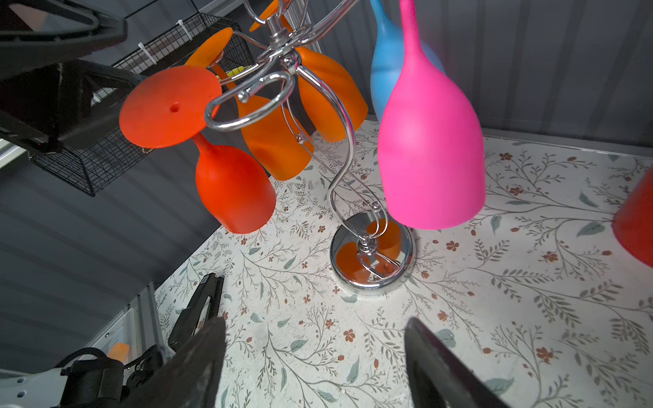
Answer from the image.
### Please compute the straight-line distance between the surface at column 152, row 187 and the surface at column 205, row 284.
Close to 27 centimetres.

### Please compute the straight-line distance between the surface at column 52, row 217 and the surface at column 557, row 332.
Close to 83 centimetres.

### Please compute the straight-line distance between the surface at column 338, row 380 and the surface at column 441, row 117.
Close to 32 centimetres.

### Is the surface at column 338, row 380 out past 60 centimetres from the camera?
No

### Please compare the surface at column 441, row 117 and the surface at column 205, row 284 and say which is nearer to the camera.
the surface at column 441, row 117

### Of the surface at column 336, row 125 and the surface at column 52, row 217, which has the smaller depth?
The surface at column 336, row 125, it seems.

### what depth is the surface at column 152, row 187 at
Depth: 56 centimetres.

